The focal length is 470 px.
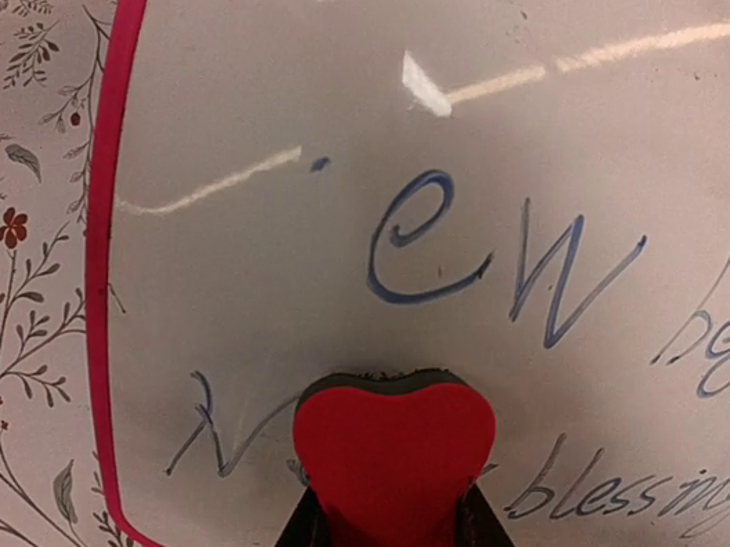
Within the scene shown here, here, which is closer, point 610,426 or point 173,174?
point 173,174

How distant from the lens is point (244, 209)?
0.299 feet

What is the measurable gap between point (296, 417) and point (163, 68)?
69 millimetres

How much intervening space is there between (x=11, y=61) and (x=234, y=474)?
25.4 centimetres

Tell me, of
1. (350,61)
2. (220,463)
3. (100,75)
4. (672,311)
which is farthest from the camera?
(100,75)

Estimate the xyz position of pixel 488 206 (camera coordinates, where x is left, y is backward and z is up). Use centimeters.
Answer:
(-2.5, -9.2, 1.3)

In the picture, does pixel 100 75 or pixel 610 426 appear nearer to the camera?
pixel 610 426

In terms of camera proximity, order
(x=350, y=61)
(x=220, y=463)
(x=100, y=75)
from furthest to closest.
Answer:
(x=100, y=75)
(x=220, y=463)
(x=350, y=61)

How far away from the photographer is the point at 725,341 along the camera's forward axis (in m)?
0.111

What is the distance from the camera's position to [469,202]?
0.091m

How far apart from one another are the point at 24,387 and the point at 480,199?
0.202m

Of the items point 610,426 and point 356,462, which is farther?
point 610,426

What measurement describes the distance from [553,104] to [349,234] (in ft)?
0.158

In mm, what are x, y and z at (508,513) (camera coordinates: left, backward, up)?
(-48, -142, -82)

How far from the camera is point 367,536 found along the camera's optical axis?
7.2cm

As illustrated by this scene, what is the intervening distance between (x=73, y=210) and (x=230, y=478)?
0.147 metres

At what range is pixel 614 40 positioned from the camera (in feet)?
0.247

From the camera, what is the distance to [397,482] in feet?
0.265

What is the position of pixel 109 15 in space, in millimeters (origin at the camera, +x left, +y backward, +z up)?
(153, -222, 150)

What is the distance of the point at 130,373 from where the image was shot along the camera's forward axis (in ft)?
0.360

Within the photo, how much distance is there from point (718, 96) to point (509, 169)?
0.179 feet

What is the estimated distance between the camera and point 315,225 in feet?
0.306

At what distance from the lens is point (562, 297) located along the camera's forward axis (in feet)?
0.335
